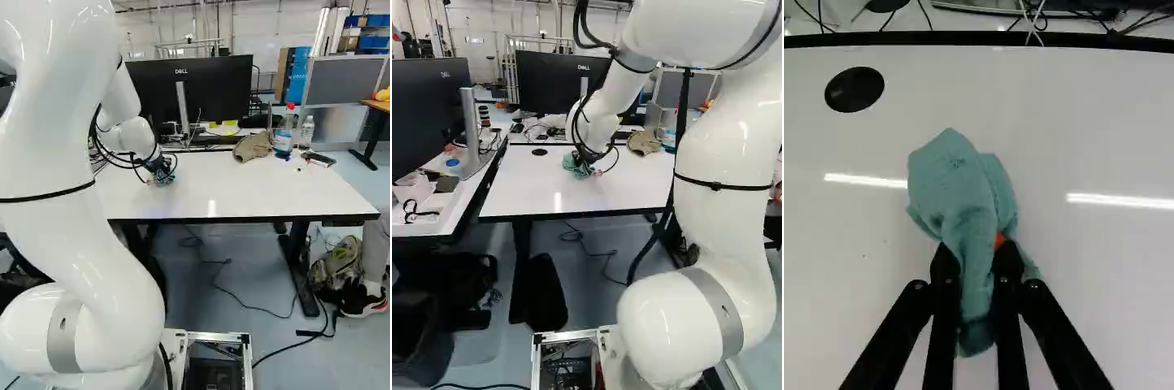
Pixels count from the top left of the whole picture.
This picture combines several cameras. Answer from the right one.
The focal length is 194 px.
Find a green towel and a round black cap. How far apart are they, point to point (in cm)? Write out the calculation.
Green towel: at (958, 183), depth ≈ 13.4 cm
Round black cap: at (854, 90), depth ≈ 27.6 cm
Gap across the image ≈ 21.8 cm
Depth gap = 27.6 - 13.4 = 14.2 cm
Straight-line distance = sqrt(gap across the image^2 + depth gap^2) = sqrt(21.8^2 + 14.2^2) = 26.0 cm
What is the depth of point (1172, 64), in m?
0.274
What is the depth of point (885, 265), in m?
0.196
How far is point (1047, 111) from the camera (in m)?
0.253
